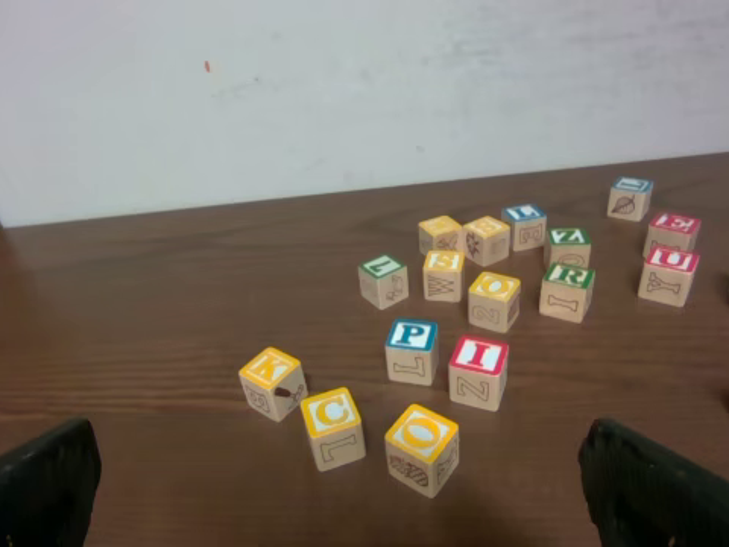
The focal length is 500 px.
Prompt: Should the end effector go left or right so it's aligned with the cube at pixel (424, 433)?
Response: Right

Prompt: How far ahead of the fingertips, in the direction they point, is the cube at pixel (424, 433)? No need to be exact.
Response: 12 cm

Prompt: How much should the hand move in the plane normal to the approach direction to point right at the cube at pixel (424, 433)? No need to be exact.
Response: Right 5 cm, down 12 cm

